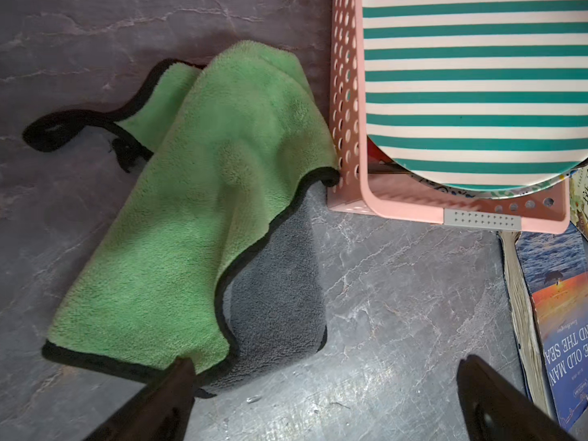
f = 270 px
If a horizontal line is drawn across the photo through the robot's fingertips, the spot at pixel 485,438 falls below it.
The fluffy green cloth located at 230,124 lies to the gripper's left.
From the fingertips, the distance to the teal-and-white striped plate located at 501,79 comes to 10.3 inches.
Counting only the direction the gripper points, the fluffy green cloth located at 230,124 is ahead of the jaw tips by 5.6 inches.
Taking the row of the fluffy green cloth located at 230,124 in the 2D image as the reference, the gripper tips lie below it.
